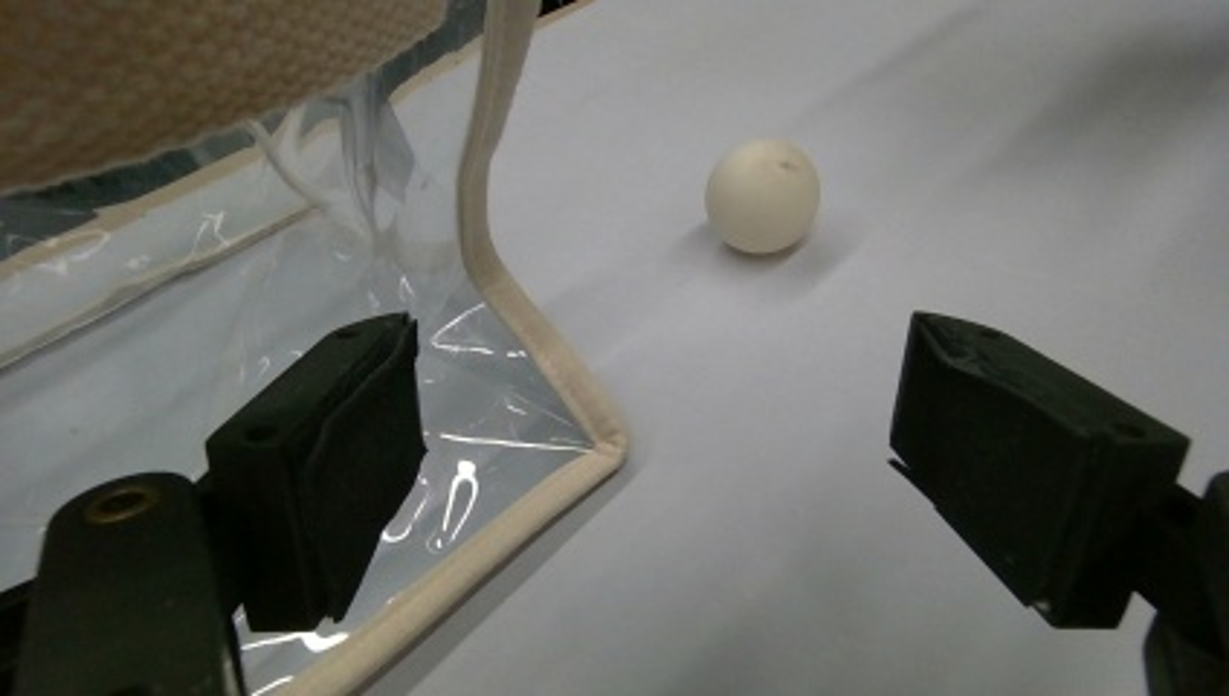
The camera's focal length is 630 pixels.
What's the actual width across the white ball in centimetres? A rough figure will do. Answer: 4
